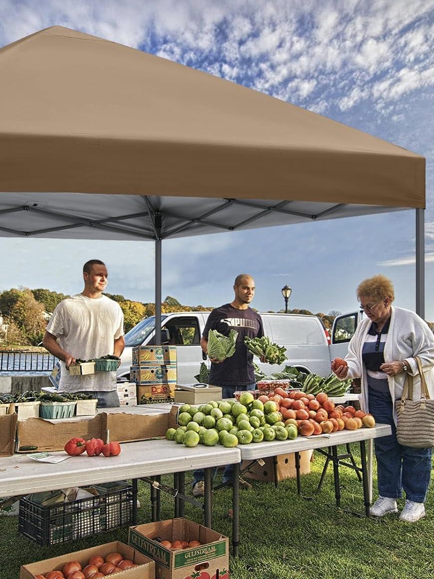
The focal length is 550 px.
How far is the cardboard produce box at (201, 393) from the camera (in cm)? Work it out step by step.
Edge pixels: (174, 394), (221, 394)
Physical size ≈ 39.9 cm
Apparent size = 221 - 174 = 47 px
Depth = focal length * physical size / apparent size = 550 * 39.9 / 47 = 466.9 cm
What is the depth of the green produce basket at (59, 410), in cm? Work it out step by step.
Edge pixels: (39, 411), (75, 410)
Physical size ≈ 24.6 cm
Apparent size = sqrt((75 - 39)^2 + (411 - 410)^2) = 36 px
Depth = focal length * physical size / apparent size = 550 * 24.6 / 36 = 375.8 cm
